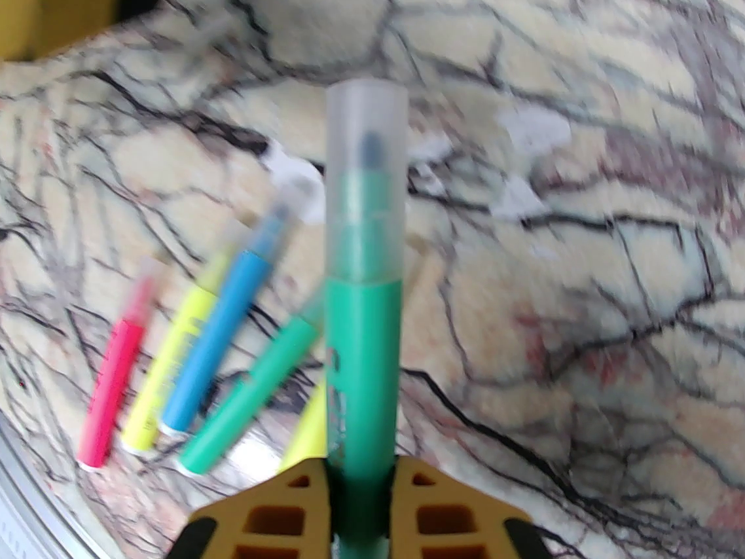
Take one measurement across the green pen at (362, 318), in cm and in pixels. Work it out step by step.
Physical size ≈ 1.3 cm
Endpoints: (326, 318), (400, 319)
Apparent size = √((400 − 326)² + (319 − 318)²) = 74 px
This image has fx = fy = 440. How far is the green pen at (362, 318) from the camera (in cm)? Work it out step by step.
Distance from the camera = focal length × physical size ÷ apparent size = 440 × 1.3 ÷ 74 = 7.7 cm
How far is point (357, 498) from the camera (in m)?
0.078
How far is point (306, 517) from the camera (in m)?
0.063
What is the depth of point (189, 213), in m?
0.219
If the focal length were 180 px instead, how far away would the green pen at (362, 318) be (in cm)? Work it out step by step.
Distance from the camera = focal length × physical size ÷ apparent size = 180 × 1.3 ÷ 74 = 3.2 cm
